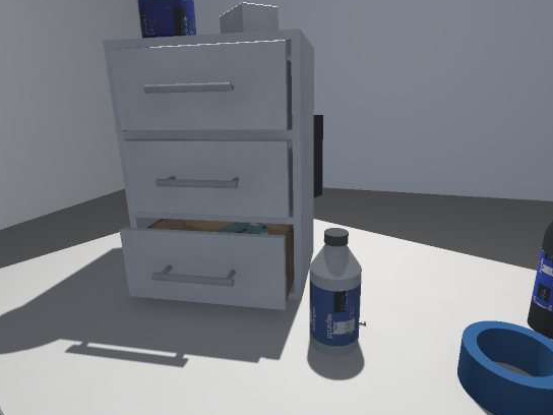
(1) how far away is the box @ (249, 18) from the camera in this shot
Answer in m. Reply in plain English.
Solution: 0.500 m from the camera.
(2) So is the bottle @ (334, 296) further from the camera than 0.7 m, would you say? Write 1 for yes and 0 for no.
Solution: 0
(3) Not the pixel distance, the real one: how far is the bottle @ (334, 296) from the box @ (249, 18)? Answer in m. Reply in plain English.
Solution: The distance is about 0.406 m.
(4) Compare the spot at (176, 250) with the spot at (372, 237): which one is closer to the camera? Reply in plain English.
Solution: The spot at (176, 250) is nearer the lens.
